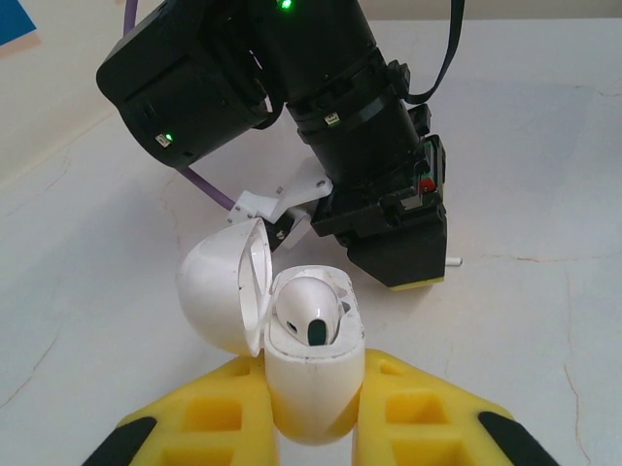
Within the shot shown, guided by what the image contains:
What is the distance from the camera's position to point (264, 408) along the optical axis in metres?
0.065

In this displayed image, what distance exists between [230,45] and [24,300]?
308mm

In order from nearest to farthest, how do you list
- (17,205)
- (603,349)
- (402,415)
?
(402,415), (603,349), (17,205)

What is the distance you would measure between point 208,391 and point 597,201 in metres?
0.329

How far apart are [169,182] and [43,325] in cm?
18.4

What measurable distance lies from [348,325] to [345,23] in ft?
0.489

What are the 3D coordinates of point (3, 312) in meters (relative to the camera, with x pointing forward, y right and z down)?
(0.334, -0.273, 0.071)

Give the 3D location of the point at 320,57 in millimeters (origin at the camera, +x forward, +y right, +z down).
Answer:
(174, 4, -80)

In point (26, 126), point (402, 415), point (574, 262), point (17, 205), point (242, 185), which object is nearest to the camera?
point (402, 415)

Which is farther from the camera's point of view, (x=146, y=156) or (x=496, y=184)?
(x=146, y=156)

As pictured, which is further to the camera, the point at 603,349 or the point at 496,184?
the point at 496,184

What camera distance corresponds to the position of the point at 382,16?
2.171 feet

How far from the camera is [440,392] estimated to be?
2.66 inches

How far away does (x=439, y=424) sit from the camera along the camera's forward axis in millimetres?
63

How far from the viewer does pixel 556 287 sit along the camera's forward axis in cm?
24.9

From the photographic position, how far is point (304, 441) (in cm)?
7.4

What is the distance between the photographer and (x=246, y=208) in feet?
0.803

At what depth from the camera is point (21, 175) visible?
502mm

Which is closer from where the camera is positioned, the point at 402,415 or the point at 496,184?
the point at 402,415

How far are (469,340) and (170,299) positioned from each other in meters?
0.224

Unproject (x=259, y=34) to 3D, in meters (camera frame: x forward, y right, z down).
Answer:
(0.174, -0.024, -0.091)

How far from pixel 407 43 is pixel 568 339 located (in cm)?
46.4

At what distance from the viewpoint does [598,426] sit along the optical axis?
0.194 meters
